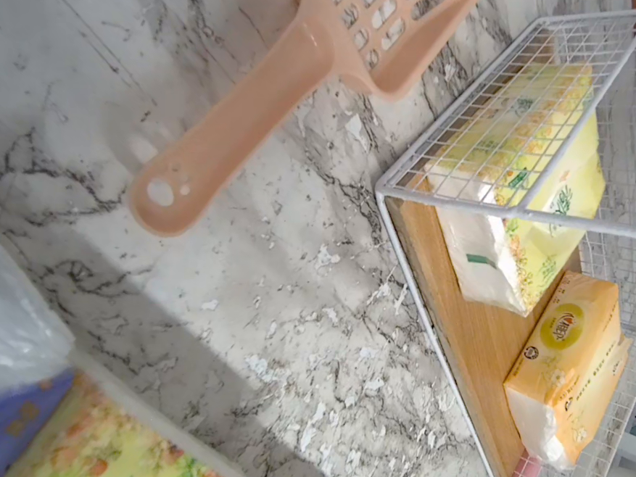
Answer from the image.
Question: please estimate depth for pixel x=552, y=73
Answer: 10.4 in

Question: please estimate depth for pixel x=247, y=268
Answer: 8.4 in

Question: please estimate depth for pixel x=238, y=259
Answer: 8.2 in

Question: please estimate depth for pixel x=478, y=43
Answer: 11.2 in

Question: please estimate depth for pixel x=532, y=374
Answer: 13.5 in

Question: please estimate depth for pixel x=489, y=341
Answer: 12.9 in

